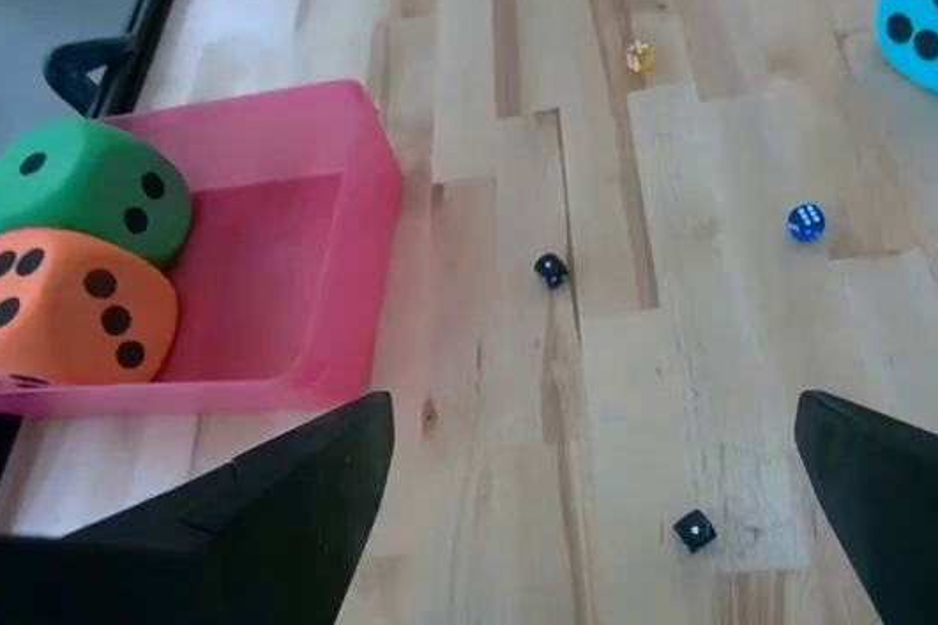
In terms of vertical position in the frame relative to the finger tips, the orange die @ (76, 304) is further up.
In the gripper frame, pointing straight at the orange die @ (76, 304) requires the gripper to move down.
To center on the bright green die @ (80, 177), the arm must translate left.
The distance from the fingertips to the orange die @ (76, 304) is 32.1 centimetres.
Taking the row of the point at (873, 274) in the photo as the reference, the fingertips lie below it.
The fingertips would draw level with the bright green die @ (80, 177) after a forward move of 23.6 centimetres.
